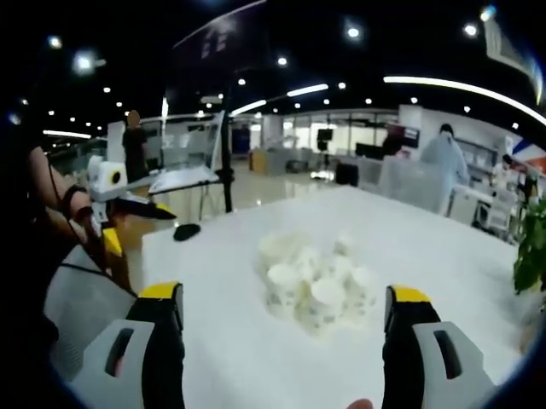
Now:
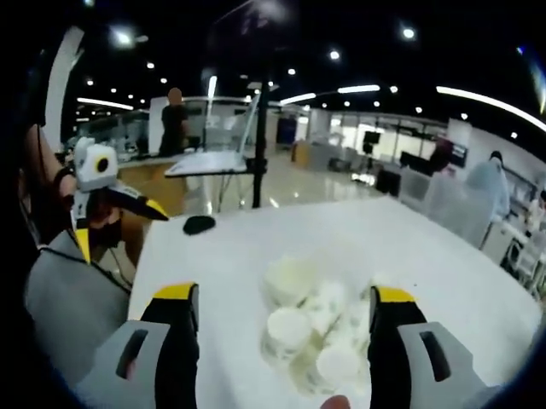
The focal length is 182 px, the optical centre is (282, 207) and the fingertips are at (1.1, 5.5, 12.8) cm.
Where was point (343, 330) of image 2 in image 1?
[324, 276]
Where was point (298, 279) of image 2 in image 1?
[284, 246]
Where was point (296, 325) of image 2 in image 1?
[290, 275]
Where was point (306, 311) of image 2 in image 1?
[294, 269]
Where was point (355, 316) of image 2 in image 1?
[331, 265]
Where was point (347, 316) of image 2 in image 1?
[325, 266]
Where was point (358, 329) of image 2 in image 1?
[335, 273]
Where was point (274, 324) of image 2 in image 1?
[274, 274]
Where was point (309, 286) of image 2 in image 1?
[293, 250]
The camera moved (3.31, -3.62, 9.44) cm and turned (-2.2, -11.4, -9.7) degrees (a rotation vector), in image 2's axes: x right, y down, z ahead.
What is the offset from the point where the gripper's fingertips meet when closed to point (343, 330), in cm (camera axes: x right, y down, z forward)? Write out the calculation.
Match in image 1: (324, 276)
Lens distortion: too large to triangulate
Depth ≈ 18.9 cm
Right of the camera ≈ 8.0 cm
Down from the camera ≈ 16.2 cm
From the fingertips = (right, down, depth) − fingertips = (8.0, 16.2, 18.9) − (1.1, 5.5, 12.8) = (6.9, 10.7, 6.1) cm
Between the fingers? no
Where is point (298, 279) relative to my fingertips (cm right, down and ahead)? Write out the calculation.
Match in image 1: (284, 246)
Lens distortion: too large to triangulate
Depth ≈ 24.8 cm
Right of the camera ≈ 2.3 cm
Down from the camera ≈ 10.4 cm
From the fingertips = (right, down, depth) − fingertips = (2.3, 10.4, 24.8) − (1.1, 5.5, 12.8) = (1.2, 4.9, 12.0) cm
Between the fingers? no
